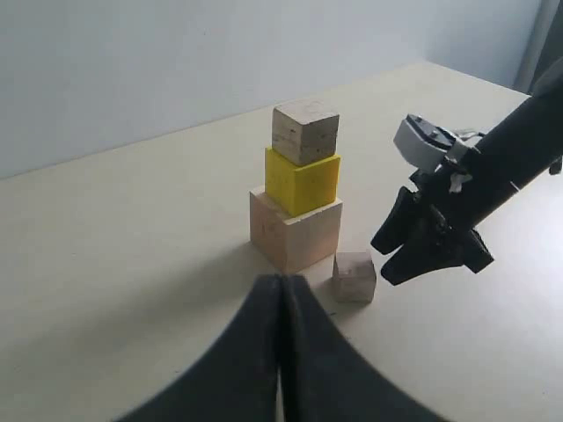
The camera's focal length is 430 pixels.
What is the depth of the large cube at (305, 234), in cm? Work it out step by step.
Real size ~ 11.0 cm
Opposite edges: (249, 225), (337, 240)
Size in the image = sqrt((337 - 249)**2 + (240 - 225)**2) = 89 px
Depth = focal length * real size / size in the image = 430 * 11.0 / 89 = 53.1 cm
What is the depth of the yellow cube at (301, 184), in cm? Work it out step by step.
Real size ~ 8.0 cm
Opposite edges: (266, 180), (336, 188)
Size in the image = sqrt((336 - 266)**2 + (188 - 180)**2) = 70 px
Depth = focal length * real size / size in the image = 430 * 8.0 / 70 = 49.1 cm
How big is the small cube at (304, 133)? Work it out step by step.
Real size ~ 7.1 cm
Opposite edges: (303, 166), (306, 101)
Size in the image = sqrt((306 - 303)**2 + (166 - 101)**2) = 65 px
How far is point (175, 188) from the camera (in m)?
0.652
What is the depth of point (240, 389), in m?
0.066
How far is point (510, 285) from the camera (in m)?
0.503
